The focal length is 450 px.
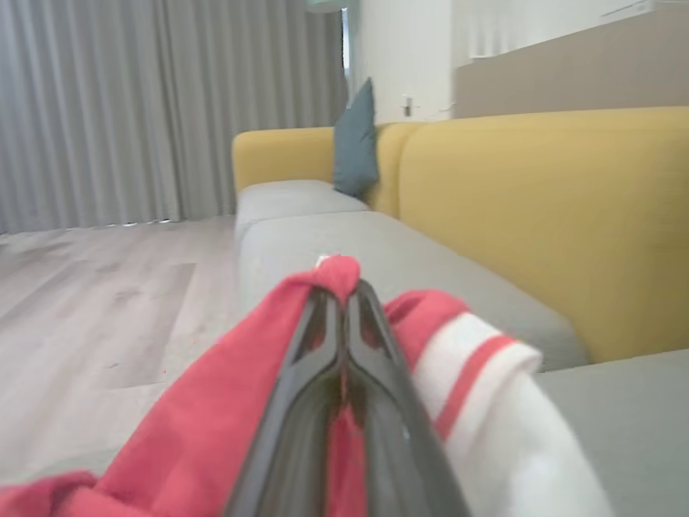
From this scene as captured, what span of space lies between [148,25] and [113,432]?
3.26 metres

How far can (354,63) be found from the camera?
3.44 metres

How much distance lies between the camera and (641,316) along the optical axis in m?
0.70

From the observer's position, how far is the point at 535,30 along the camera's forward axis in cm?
174.8

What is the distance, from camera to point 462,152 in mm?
1214

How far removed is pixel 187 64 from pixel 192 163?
2.512 feet

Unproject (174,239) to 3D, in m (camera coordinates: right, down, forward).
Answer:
(-1.137, -0.129, 2.969)

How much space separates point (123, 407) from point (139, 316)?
2.079ft

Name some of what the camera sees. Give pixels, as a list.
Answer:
- garment (186, 453)

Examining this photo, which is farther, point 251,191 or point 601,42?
point 251,191

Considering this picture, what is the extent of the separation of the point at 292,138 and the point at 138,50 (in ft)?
5.20

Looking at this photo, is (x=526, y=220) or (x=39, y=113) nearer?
(x=526, y=220)

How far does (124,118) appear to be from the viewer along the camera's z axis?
11.178 feet

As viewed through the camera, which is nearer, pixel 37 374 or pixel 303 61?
pixel 37 374

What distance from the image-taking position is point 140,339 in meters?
1.53

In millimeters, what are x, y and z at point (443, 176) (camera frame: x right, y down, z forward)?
(295, -245, 1328)

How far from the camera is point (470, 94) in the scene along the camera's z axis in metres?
1.78

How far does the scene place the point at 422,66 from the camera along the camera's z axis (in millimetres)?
2180
